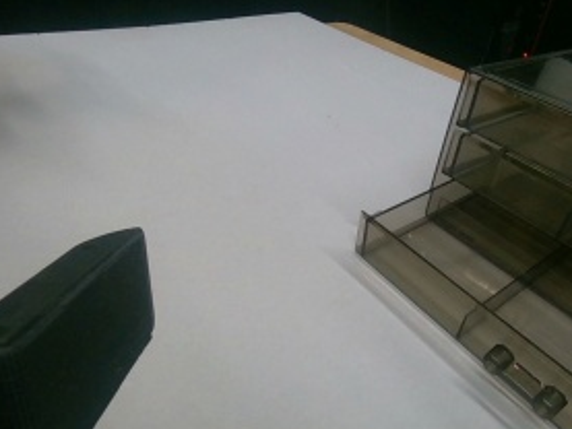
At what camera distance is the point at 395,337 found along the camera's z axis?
0.717ft

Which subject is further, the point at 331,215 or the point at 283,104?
the point at 283,104

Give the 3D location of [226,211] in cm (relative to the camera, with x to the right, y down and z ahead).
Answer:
(-3.8, -0.2, 29.2)

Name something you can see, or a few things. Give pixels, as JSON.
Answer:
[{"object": "bottom drawer", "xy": [506, 310]}]

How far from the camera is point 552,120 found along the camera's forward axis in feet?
0.691

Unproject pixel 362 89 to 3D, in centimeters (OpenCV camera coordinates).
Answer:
(8.4, -13.7, 48.7)

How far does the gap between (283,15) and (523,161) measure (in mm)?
595

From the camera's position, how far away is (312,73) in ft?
1.693

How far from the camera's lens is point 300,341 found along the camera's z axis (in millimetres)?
213

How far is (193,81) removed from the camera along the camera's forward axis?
1.536ft

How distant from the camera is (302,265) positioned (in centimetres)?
25.6

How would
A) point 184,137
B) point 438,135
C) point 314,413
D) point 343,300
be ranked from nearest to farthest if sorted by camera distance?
point 314,413
point 343,300
point 184,137
point 438,135

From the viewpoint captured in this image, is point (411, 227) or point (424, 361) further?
point (411, 227)

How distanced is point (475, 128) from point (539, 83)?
3.9 cm

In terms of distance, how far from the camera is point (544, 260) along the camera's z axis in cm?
23.5

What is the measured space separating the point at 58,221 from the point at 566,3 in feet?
6.522

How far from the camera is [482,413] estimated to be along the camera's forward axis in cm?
18.8

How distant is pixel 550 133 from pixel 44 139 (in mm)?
344
